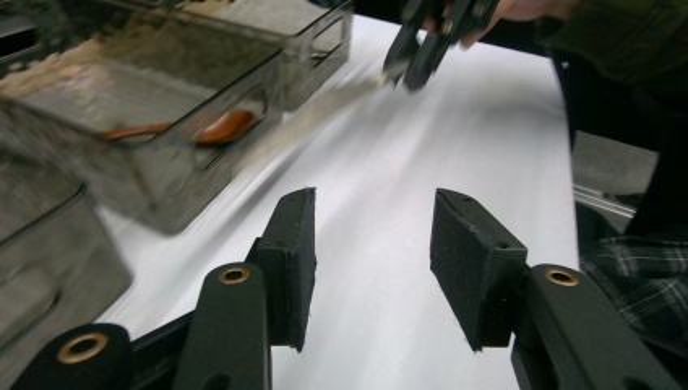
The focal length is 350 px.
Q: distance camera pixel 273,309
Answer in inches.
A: roughly 3.0in
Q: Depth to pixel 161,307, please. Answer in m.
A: roughly 0.203m
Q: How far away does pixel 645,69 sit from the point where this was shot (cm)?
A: roughly 31.8cm
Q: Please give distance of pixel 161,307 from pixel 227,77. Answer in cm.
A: roughly 22.6cm
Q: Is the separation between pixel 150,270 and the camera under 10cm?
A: no
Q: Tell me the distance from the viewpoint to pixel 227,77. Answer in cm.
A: roughly 34.0cm
